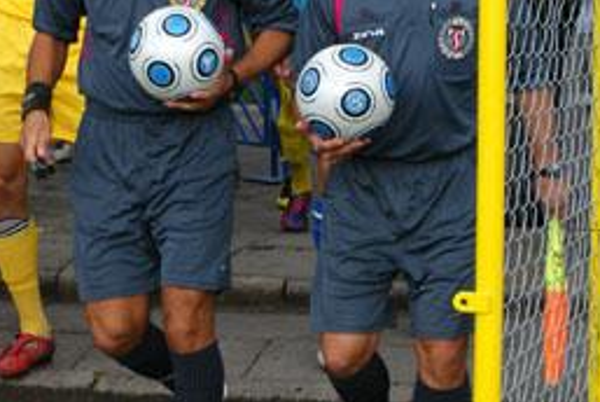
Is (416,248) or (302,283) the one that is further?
(302,283)

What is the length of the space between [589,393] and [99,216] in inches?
65.0

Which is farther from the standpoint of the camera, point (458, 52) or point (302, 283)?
point (302, 283)

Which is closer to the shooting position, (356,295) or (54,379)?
(356,295)

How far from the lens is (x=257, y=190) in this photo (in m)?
11.2

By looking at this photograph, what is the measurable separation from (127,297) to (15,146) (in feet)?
4.49

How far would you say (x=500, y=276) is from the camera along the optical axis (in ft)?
15.5

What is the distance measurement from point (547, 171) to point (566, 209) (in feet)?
0.56

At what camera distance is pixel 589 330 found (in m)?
5.43

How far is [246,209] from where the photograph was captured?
10627mm

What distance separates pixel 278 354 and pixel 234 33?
1820 millimetres

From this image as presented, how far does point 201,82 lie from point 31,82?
0.69 meters

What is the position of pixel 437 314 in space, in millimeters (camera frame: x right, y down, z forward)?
(348, 287, 6173)

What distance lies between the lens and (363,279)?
627cm

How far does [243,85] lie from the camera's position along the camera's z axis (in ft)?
21.4

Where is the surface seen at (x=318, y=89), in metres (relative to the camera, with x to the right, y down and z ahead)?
(0.05, -0.27, 5.92)

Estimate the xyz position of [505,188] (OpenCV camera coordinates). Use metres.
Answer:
(0.40, -0.03, 4.82)

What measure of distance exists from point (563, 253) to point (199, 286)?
150 cm

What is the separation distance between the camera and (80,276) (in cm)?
663

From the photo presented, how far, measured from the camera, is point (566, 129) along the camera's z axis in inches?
206

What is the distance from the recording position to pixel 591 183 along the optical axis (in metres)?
5.37
